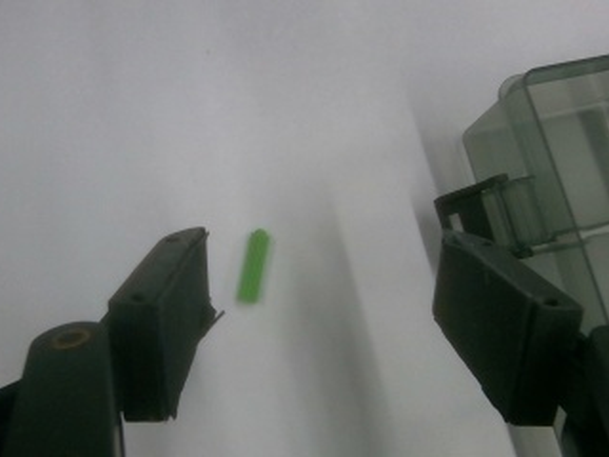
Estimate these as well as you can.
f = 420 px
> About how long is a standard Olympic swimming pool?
50 metres
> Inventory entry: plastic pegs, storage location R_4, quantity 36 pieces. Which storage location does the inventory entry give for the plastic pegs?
The storage location is R_4.
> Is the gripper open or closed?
The gripper is open.
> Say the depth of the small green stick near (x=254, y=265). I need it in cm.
14.2
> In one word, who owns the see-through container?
Unknown
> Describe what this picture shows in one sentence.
A small green stick lies on a white surface between two dark gripper fingers, with a clear greyish plastic container at the right.
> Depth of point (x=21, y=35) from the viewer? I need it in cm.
15.0
